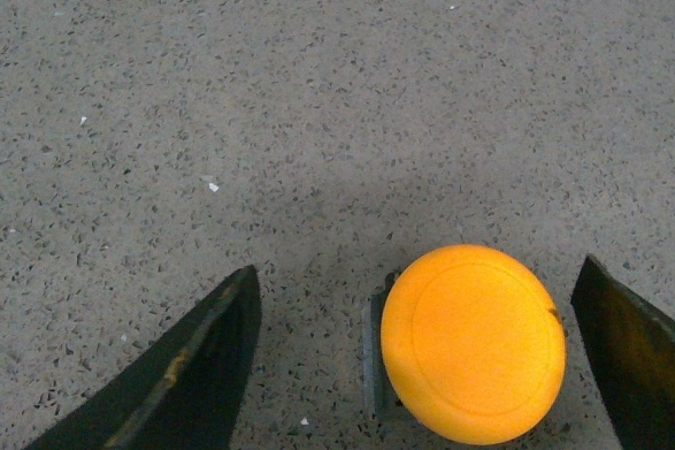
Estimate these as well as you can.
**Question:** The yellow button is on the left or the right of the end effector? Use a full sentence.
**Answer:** Relative to the gripper, the yellow button is on the right.

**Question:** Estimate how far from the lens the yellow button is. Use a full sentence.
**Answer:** The yellow button has a depth from the camera of 0.09 metres.

